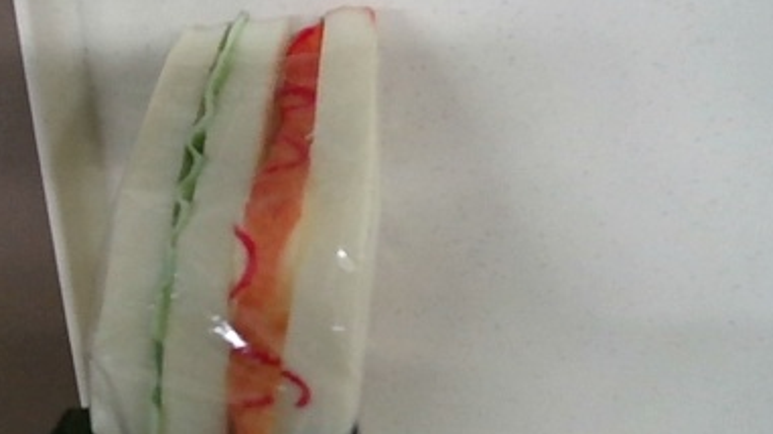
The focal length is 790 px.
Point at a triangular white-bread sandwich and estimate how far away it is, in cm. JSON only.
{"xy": [226, 357], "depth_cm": 12.7}
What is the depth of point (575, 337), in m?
0.196
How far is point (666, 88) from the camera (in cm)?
17.7
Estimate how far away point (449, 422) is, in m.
0.207
